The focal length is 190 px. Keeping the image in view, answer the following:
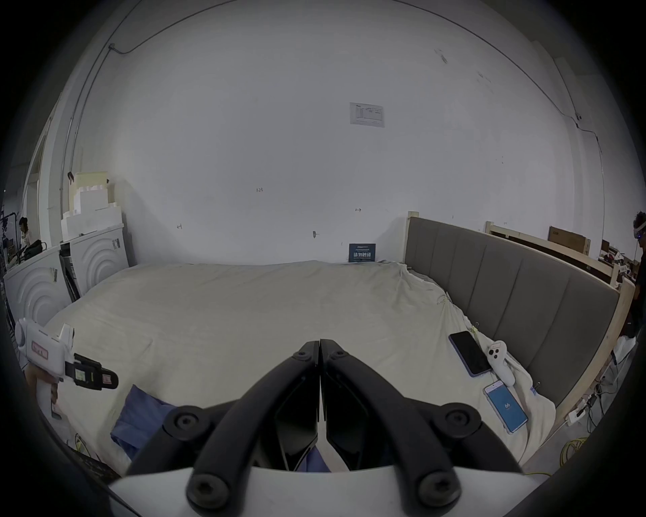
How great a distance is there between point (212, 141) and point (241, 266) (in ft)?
2.801

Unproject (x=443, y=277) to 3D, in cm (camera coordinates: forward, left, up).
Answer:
(71.1, -51.4, -7.7)

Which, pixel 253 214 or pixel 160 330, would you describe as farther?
pixel 253 214

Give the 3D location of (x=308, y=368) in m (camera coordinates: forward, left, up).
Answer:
(0.076, 0.007, -0.049)

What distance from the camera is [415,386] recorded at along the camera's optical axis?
339mm

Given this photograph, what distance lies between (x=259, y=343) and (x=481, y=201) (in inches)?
68.87

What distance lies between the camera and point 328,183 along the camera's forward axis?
1096 millimetres

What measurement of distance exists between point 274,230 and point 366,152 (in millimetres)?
752

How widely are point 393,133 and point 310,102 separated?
0.561 metres

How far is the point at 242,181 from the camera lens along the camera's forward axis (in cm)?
106.3

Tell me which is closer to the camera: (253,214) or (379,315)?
(379,315)

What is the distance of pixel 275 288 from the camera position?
817 millimetres

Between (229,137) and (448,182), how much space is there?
1.520 meters

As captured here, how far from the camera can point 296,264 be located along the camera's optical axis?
1145mm

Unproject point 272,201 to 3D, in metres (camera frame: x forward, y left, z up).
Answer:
(1.109, 0.312, 0.354)

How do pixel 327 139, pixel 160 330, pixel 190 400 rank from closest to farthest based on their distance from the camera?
pixel 190 400, pixel 160 330, pixel 327 139

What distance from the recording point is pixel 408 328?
1.752ft

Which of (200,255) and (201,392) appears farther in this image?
(200,255)

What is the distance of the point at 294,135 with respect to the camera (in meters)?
0.995

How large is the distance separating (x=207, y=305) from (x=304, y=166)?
0.910 meters

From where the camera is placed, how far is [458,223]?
1201mm

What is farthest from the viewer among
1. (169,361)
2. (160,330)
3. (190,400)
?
(160,330)

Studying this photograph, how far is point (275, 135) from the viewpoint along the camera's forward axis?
0.988 metres
